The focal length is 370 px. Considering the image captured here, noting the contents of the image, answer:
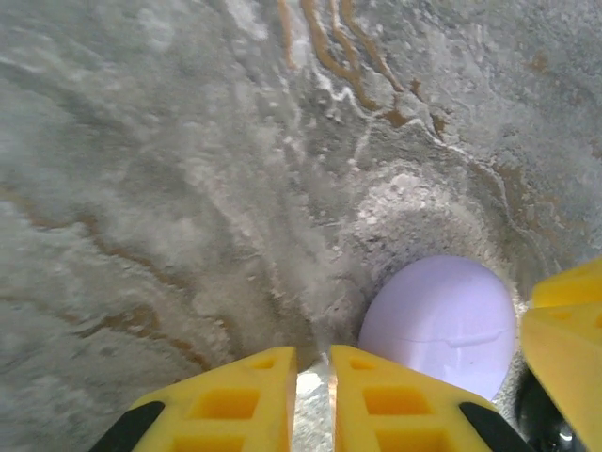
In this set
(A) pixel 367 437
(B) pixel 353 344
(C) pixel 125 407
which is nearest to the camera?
(A) pixel 367 437

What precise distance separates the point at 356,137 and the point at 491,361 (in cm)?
6.9

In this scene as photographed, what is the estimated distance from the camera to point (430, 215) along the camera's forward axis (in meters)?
0.108

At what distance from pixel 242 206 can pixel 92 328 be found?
0.038 meters

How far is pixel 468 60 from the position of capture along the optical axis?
106 mm

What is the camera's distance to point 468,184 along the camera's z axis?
114 mm

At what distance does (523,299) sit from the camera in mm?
137

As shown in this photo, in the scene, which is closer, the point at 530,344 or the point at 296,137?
the point at 296,137

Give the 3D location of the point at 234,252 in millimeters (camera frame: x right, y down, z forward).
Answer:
(-16, 6, 83)

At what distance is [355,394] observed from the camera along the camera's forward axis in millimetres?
66

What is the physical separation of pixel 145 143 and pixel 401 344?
7.3 cm

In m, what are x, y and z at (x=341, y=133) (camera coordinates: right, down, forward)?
(0.009, -0.023, 0.091)

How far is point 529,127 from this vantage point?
0.403 feet

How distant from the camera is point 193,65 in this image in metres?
0.073

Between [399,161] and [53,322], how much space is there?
0.087 m

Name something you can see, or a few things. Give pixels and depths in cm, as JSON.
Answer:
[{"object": "case", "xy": [442, 325], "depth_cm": 9.0}]

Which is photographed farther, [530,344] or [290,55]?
[530,344]

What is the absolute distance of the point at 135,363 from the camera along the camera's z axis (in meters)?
0.077
